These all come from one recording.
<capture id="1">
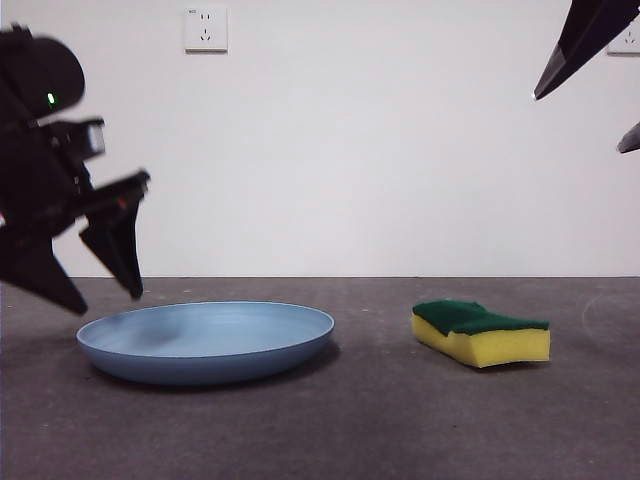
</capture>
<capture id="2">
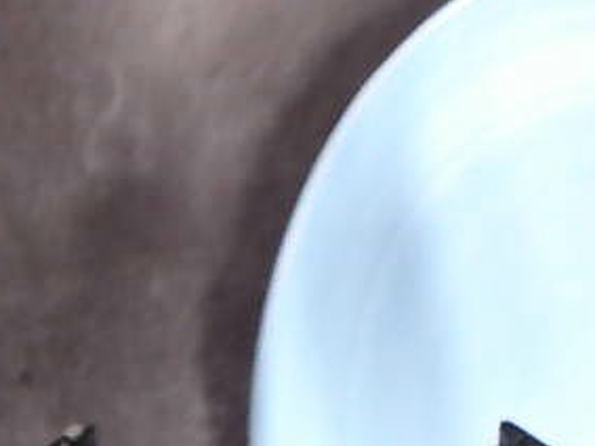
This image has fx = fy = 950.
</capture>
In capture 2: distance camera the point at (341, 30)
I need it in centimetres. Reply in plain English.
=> The depth is 20.1 centimetres.
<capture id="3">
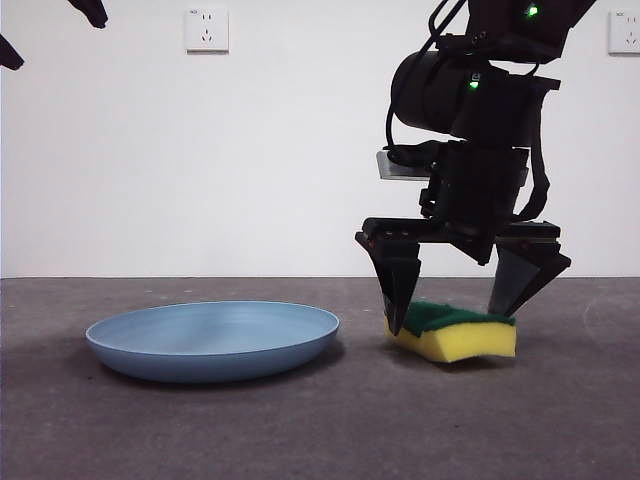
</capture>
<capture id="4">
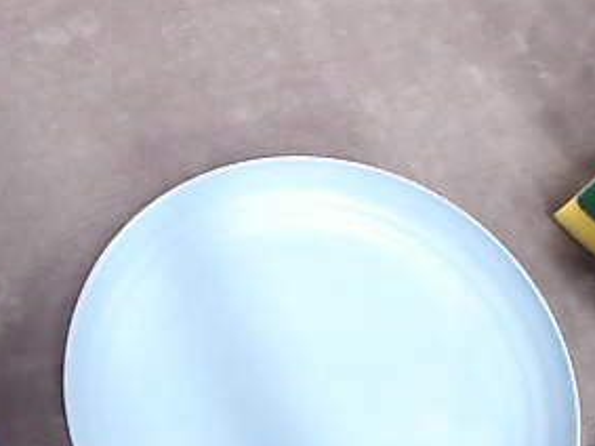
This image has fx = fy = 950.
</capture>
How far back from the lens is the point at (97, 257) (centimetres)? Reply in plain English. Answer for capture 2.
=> Depth: 17.7 centimetres.
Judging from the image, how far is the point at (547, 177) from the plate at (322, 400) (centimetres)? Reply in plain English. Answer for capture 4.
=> It comes to 17.7 centimetres.
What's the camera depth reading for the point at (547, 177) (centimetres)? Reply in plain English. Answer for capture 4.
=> 47.9 centimetres or so.
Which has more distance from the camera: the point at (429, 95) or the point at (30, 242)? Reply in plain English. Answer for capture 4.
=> That's the point at (429, 95).
